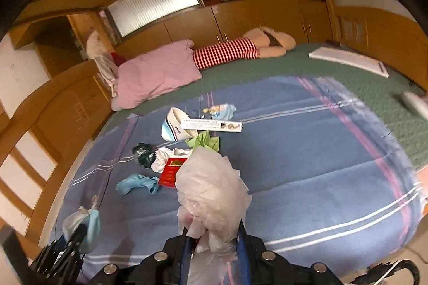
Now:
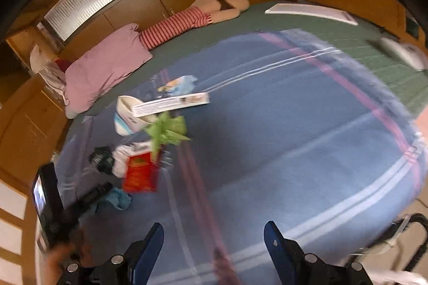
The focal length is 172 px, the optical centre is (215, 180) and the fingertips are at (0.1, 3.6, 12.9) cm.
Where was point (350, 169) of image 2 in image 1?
[342, 203]
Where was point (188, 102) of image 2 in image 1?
[225, 127]
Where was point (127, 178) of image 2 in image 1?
[162, 173]
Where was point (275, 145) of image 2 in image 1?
[285, 174]
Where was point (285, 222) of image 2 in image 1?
[278, 233]
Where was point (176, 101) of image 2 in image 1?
[217, 125]
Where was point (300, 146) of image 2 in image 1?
[306, 178]
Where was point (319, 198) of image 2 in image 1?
[310, 221]
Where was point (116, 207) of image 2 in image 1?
[148, 191]
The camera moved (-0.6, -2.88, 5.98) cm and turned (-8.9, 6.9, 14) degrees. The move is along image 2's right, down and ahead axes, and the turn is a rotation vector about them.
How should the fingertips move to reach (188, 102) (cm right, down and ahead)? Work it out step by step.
In image 1: (225, 127)
Lens distortion: small
With the camera's turn undone = (225, 127) rotated by (8.9, -6.9, -14) degrees = (187, 98)
Shift in y = 98 - 102 = -4 px, too small to triangulate
Estimated depth ≈ 27.4 cm
Right of the camera ≈ -4.8 cm
Down from the camera ≈ -13.5 cm
From the fingertips = (right, down, depth) - fingertips = (-4.8, -13.5, 27.4) - (0.1, 3.6, 12.9) = (-4.9, -17.1, 14.5) cm
Would the fingertips close on that exact spot? no
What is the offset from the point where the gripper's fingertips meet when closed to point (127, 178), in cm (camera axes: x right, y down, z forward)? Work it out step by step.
In image 1: (162, 173)
Lens distortion: too large to triangulate
Estimated depth ≈ 25.1 cm
Right of the camera ≈ -14.2 cm
Down from the camera ≈ -0.4 cm
From the fingertips = (right, down, depth) - fingertips = (-14.2, -0.4, 25.1) - (0.1, 3.6, 12.9) = (-14.3, -4.0, 12.2) cm
Would the fingertips close on that exact spot? no
